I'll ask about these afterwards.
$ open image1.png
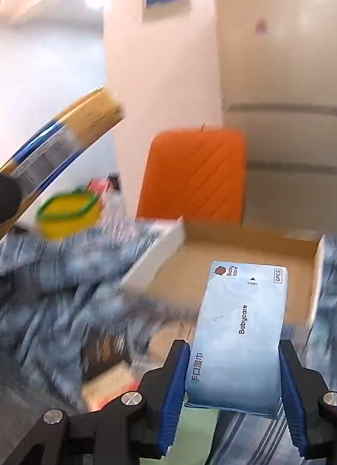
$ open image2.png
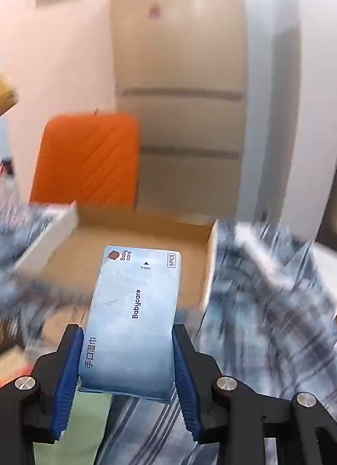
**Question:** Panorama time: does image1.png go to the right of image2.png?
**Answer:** No.

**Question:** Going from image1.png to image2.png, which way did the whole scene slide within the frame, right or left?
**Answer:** Left.

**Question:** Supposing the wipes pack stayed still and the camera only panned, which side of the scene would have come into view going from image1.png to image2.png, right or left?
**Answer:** Right.

